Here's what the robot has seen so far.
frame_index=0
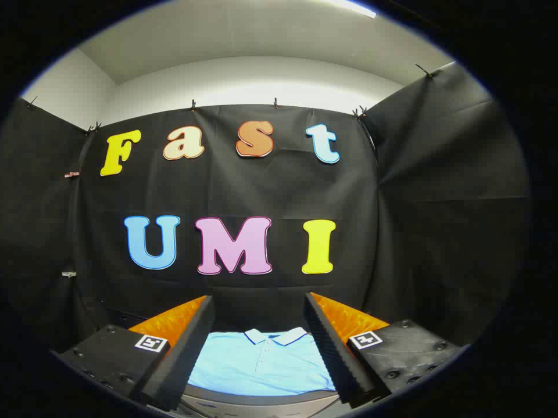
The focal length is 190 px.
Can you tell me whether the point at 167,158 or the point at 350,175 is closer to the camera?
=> The point at 167,158.
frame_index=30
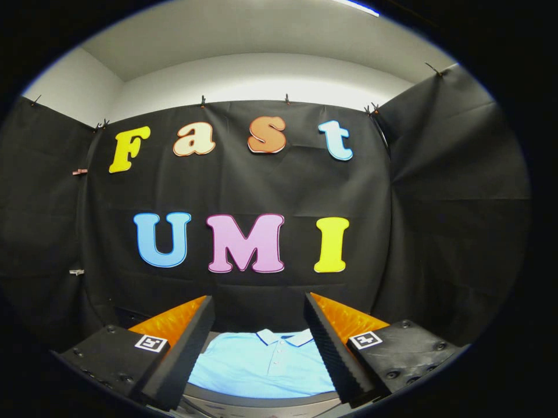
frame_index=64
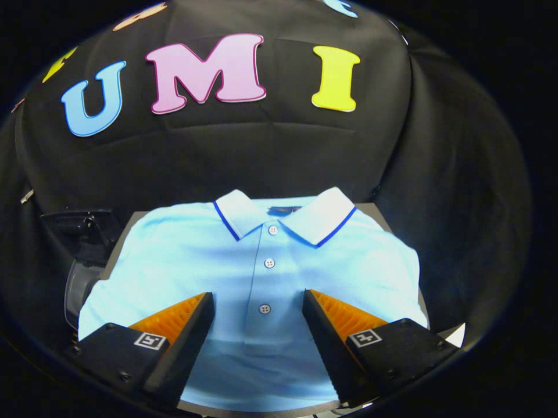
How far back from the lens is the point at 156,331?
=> 62 millimeters.
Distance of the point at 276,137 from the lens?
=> 582 millimeters.
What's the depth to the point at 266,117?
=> 531 millimeters.
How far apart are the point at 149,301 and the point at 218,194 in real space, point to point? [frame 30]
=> 805 millimeters.
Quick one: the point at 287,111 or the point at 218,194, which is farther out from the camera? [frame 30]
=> The point at 287,111.
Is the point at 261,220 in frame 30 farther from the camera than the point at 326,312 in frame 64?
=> Yes.
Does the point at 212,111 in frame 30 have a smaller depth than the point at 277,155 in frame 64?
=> No.
